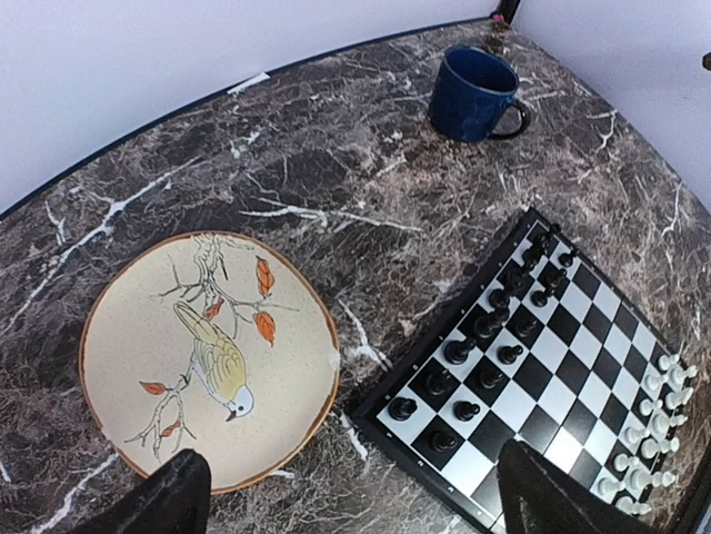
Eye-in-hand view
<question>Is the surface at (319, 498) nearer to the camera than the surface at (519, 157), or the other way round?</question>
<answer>surface at (319, 498)</answer>
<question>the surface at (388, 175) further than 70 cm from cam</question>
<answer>no</answer>
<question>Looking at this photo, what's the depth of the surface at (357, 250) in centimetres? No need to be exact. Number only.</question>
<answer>34</answer>
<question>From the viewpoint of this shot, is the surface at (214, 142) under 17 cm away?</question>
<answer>no</answer>
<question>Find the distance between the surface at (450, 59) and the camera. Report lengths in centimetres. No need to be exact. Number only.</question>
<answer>37</answer>
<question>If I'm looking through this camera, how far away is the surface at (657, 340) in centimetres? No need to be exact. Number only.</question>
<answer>31</answer>
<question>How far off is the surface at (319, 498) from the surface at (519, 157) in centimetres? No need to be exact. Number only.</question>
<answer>42</answer>
